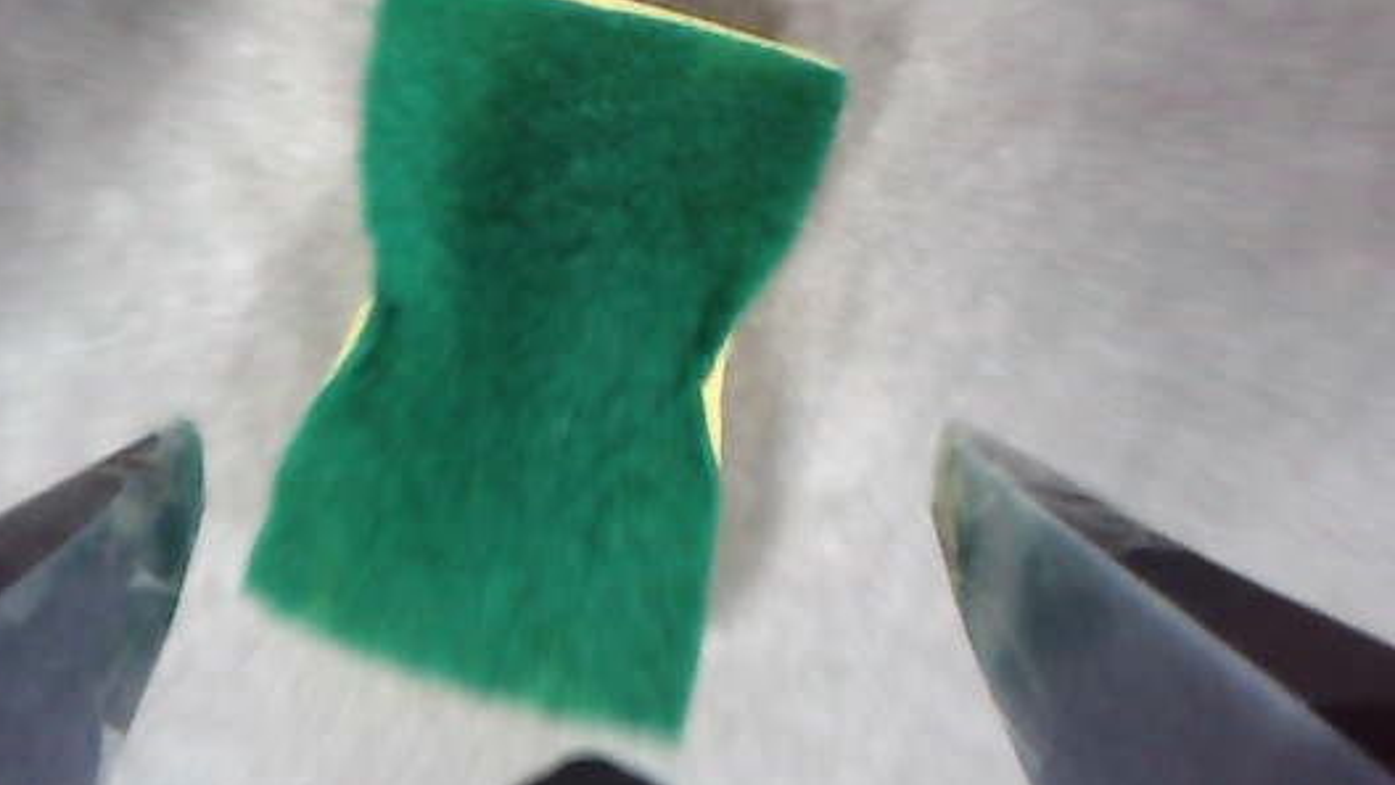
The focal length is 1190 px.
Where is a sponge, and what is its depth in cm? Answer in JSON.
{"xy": [593, 162], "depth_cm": 16.3}
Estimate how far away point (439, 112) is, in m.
0.163
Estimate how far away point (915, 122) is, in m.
0.194
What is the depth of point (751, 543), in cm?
20.0
